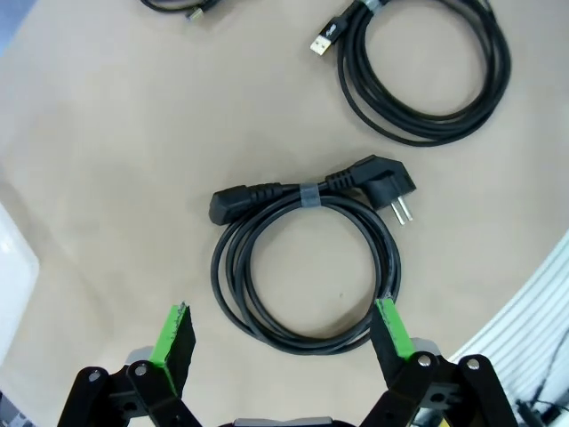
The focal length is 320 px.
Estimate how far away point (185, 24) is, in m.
0.228
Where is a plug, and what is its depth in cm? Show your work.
Pixel: (382, 178)
Edges: (368, 199), (388, 159)
Apparent size = √((388 - 368)² + (199 - 159)²) = 45 px
Real size ≈ 3.3 cm
Distance from the camera = focal length · real size / apparent size = 320 · 3.3 / 45 = 23.5 cm
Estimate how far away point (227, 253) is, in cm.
26.4
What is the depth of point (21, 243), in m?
0.261
